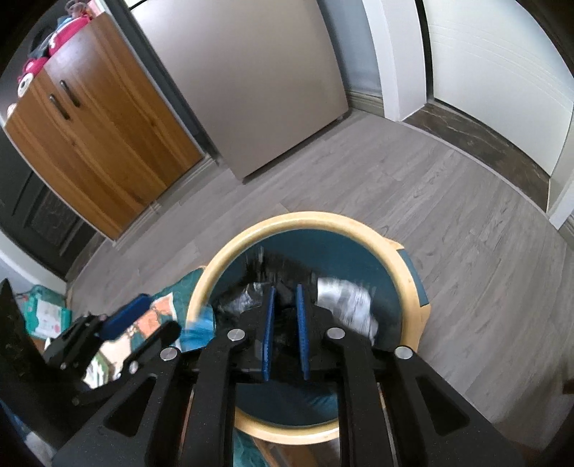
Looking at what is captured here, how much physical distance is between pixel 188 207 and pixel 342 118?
0.747 metres

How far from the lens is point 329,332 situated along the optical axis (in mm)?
76

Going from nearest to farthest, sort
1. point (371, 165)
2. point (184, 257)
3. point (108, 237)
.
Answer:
point (371, 165) → point (184, 257) → point (108, 237)

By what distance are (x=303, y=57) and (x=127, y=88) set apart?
24.79 inches

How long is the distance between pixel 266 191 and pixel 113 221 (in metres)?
0.707

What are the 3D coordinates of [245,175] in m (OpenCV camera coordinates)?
(-0.147, -0.220, 0.748)

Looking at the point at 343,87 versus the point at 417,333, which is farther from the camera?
the point at 343,87

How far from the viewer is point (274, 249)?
0.298m

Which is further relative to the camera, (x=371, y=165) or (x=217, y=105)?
(x=371, y=165)

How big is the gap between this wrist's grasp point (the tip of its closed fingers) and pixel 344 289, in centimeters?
3.6

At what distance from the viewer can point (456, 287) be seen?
1.219ft

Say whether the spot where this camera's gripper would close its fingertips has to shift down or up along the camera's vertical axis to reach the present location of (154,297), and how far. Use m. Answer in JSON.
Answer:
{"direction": "down", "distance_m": 0.065}

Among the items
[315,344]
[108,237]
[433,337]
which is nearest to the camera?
[315,344]

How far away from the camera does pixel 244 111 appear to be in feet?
1.952

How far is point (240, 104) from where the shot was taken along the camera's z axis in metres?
0.574

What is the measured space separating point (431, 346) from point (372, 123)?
0.802 metres

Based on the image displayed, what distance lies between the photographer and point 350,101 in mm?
838

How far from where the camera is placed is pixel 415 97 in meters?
0.681

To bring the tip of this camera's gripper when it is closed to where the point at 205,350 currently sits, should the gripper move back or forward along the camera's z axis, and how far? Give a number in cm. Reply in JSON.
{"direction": "back", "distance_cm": 6.2}

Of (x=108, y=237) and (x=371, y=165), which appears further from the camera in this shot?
(x=108, y=237)

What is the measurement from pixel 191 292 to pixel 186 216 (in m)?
0.597

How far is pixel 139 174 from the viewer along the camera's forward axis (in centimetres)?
72.1

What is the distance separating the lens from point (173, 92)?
2.076 feet

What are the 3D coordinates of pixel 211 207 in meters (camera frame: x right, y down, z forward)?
(-0.281, -0.110, 0.779)

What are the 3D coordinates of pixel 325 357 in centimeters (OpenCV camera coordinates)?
(1.3, 4.2, 6.9)

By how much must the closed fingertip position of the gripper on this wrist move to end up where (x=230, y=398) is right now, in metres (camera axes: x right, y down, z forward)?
(-0.018, 0.012, -0.077)

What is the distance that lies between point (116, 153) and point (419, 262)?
1036 mm
